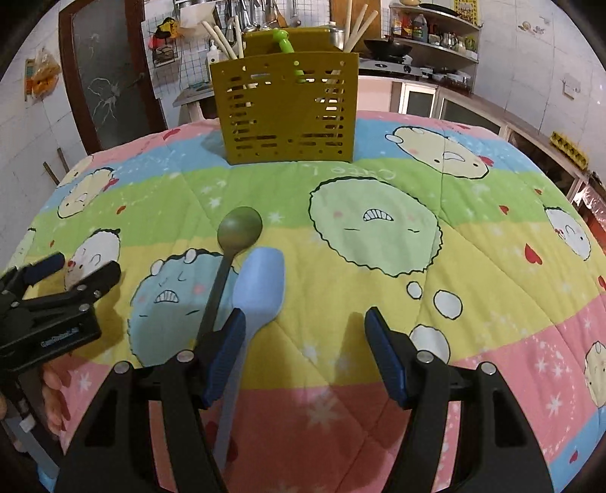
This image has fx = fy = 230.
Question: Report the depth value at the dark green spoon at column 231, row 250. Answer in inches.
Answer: The dark green spoon at column 231, row 250 sits about 6.6 in away.

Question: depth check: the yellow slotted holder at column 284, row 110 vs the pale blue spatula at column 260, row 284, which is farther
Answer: I think the yellow slotted holder.

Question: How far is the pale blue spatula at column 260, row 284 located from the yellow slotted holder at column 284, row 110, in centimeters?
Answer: My estimate is 18.4 cm.

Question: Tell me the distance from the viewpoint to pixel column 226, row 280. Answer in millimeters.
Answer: The depth is 152 mm.

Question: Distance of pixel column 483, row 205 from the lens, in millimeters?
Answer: Depth: 191 mm.

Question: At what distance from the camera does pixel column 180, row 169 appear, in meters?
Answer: The depth is 0.260 m.

